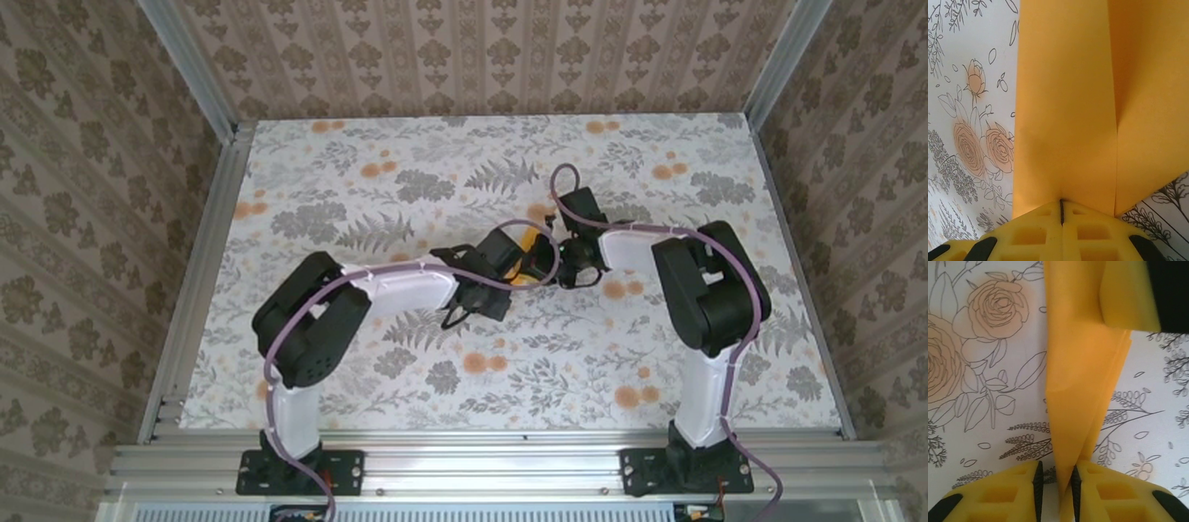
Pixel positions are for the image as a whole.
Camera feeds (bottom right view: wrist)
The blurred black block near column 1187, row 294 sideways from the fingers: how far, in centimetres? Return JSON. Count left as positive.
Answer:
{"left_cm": -2.9}
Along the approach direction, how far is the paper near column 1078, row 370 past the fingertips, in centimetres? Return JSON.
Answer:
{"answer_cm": 1.7}
